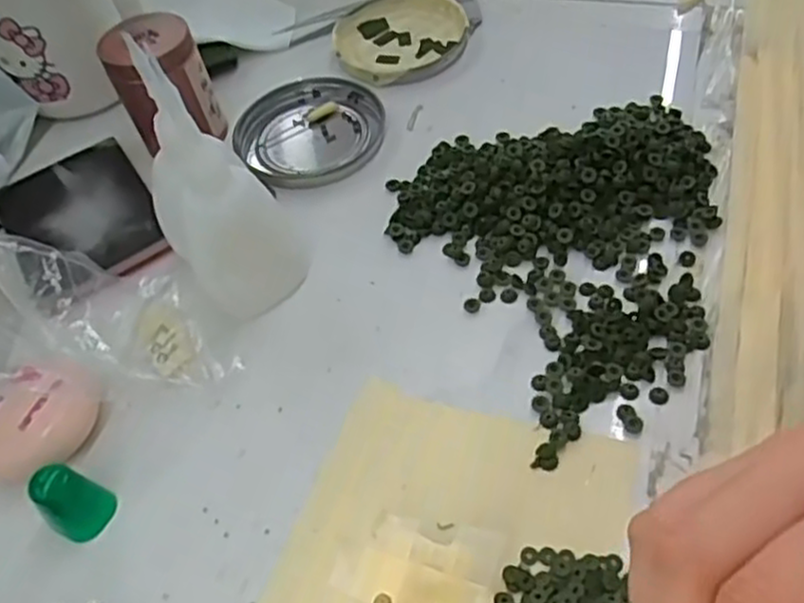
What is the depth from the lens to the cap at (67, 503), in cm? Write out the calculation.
Opposite edges: (29, 479), (108, 525)
Actual size across the view ≈ 3.3 cm
Size in pixels = sqrt((108 - 29)^2 + (525 - 479)^2) = 91 px
Focal length ≈ 760 px
Distance from the camera = focal length * actual size / size in pixels = 760 * 3.3 / 91 = 27.6 cm
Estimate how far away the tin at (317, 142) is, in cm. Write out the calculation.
Opposite edges: (231, 133), (385, 133)
Actual size across the view ≈ 8.3 cm
Size in pixels = 385 - 231 = 154 px
Distance from the camera = focal length * actual size / size in pixels = 760 * 8.3 / 154 = 41.0 cm
